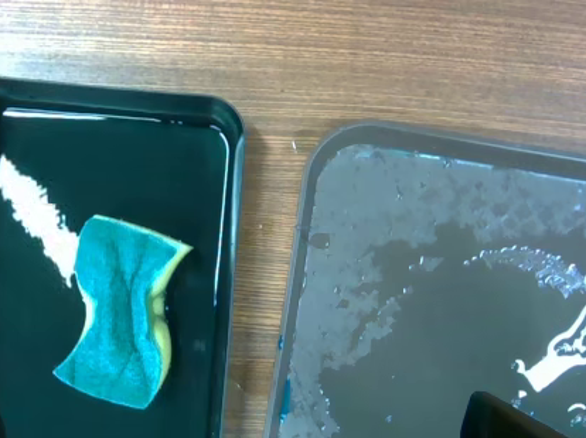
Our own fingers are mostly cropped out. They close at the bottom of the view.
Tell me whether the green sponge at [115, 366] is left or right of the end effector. left
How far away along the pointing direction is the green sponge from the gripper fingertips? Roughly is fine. 6 inches
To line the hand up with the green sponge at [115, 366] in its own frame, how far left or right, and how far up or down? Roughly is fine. left 3 inches and down 5 inches
